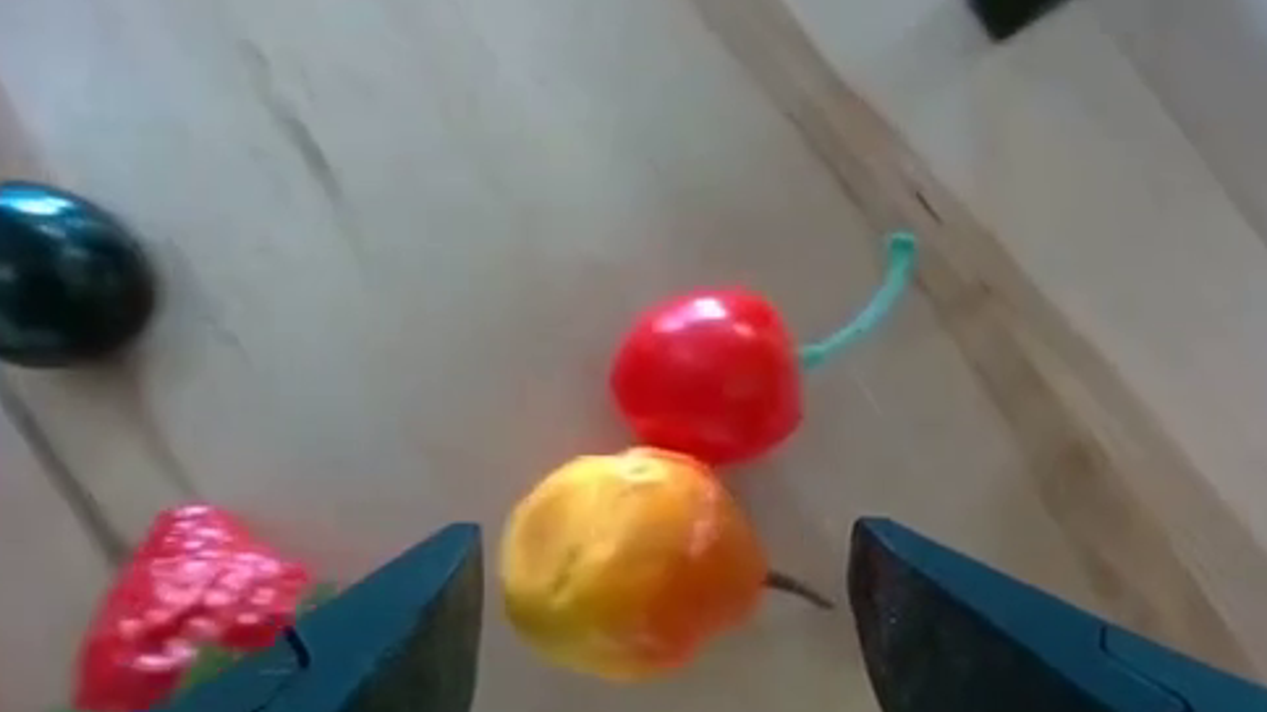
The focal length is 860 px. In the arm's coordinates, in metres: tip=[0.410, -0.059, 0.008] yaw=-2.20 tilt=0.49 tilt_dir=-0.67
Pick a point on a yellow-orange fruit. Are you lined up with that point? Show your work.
Yellow-orange fruit: at (629, 548)
Going straight down, the gripper lands at: (686, 569)
Gap right in the picture ≈ -0.008 m
Gap up in the picture ≈ 0.003 m
Picture right, in the arm's axes = (cos(yaw), sin(yaw)) = (cos(-2.20), sin(-2.20)) = (-0.589, -0.808)
Picture up, in the arm's axes = (-sin(yaw), cos(yaw)) = (0.808, -0.589)
Move = gap right × picture right + gap up × picture up = -0.008 × (-0.589, -0.808) + 0.003 × (0.808, -0.589) = (0.007, 0.005) m
Goal = tip + move = (0.410, -0.059) + (0.007, 0.005) = (0.417, -0.054) m
Length of the move = √(0.007² + 0.005²) = 0.009 m
Lined up (within 0.02 m)? 0.009 < 0.02, so yes
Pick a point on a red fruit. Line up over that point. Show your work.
Red fruit: at (205, 592)
Going straight down, the gripper lands at: (686, 569)
Gap right in the picture ≈ -0.057 m
Gap up in the picture ≈ -0.003 m
Picture right, in the arm's axes = (cos(yaw), sin(yaw)) = (cos(-2.20), sin(-2.20)) = (-0.589, -0.808)
Picture up, in the arm's axes = (-sin(yaw), cos(yaw)) = (0.808, -0.589)
Move = gap right × picture right + gap up × picture up = -0.057 × (-0.589, -0.808) + (-0.003) × (0.808, -0.589) = (0.031, 0.048) m
Goal = tip + move = (0.410, -0.059) + (0.031, 0.048) = (0.441, -0.011) m
Length of the move = √(0.031² + 0.048²) = 0.057 m
Lined up to begin with (within 0.02 m)? 0.057 ≥ 0.02, so no
